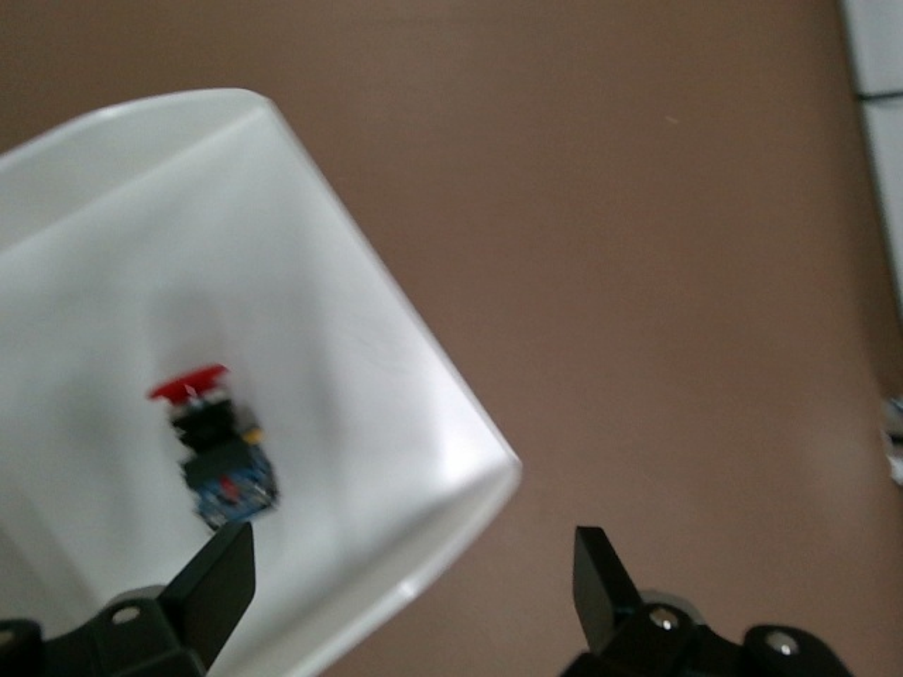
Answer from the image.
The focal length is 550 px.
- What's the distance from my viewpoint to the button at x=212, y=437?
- 0.289 metres
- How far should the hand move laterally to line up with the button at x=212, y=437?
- left 0.117 metres
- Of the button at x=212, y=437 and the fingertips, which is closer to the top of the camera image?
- the button at x=212, y=437
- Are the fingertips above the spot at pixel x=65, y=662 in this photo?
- yes
